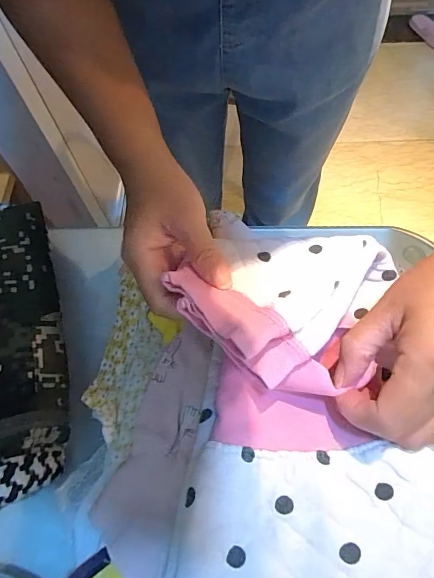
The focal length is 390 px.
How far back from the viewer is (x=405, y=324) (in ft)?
0.68

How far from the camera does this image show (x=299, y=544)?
0.22m

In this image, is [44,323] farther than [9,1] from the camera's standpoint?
Yes

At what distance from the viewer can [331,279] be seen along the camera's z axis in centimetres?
24.6

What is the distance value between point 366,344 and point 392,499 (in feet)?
0.28

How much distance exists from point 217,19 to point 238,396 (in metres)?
0.35

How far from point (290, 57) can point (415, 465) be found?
0.38m

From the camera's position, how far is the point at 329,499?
225 millimetres

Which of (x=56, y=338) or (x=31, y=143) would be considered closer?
(x=56, y=338)

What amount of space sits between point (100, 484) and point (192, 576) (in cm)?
12.9

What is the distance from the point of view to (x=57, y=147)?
731mm

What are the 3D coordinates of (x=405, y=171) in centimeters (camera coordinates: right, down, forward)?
(61.8, -39.3, 118.9)

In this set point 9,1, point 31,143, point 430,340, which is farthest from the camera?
point 31,143

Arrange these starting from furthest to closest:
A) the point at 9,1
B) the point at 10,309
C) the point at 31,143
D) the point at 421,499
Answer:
the point at 31,143
the point at 10,309
the point at 9,1
the point at 421,499

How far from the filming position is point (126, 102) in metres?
0.28

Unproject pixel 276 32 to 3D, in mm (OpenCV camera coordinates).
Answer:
(60, -257, 357)

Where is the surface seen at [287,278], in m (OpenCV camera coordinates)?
(0.048, -0.009, 0.256)

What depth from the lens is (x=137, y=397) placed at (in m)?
0.33

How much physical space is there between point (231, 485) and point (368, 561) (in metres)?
0.08

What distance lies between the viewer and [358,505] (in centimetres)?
22.2

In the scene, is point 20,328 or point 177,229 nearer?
point 177,229

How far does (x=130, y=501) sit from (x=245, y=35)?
415mm

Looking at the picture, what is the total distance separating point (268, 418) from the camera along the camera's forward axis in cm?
24.7
